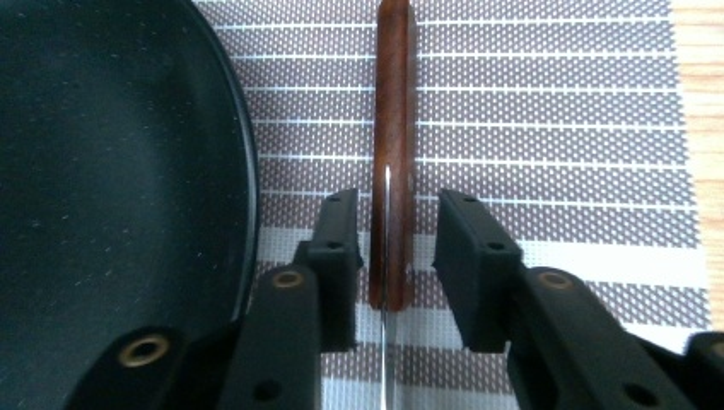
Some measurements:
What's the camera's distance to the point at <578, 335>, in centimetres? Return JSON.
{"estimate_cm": 5.5}
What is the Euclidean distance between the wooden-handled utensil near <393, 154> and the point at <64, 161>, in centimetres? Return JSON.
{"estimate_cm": 11.6}
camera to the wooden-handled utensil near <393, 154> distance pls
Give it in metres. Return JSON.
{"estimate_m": 0.097}
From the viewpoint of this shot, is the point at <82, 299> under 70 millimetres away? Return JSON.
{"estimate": false}
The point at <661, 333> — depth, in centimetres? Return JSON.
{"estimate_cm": 10.5}
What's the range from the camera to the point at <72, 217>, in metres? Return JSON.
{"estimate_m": 0.124}
